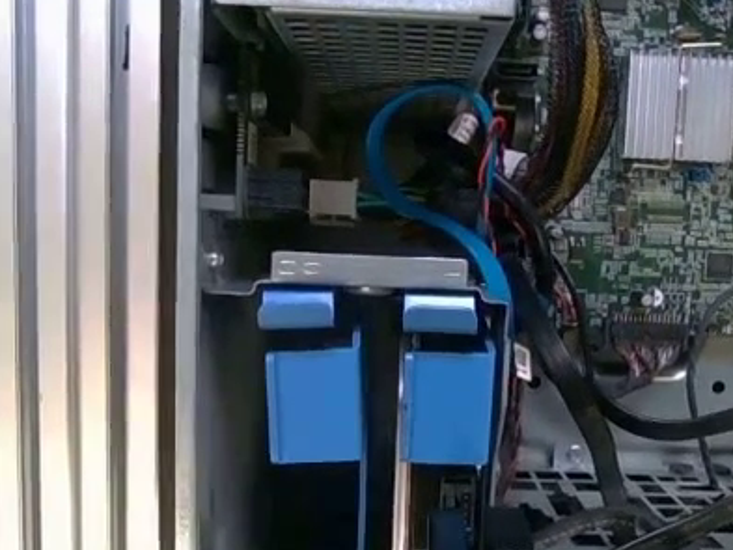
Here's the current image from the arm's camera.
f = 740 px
Tell me which of the surface at column 293, row 383 and the surface at column 694, row 351 is more distant from the lens. The surface at column 694, row 351.
please estimate depth for the surface at column 474, row 273 211 millimetres.
The surface at column 286, row 114 or the surface at column 219, row 45, which one's closer? The surface at column 219, row 45.
Estimate the camera's range to the surface at column 687, row 362. 309 millimetres.
Depth to the surface at column 254, row 181, please. 182 millimetres.
Quick check: how far is the surface at column 219, row 45 from the surface at column 293, row 383? 77 millimetres.
how far the surface at column 687, row 362 from the surface at column 474, row 273 151 millimetres.
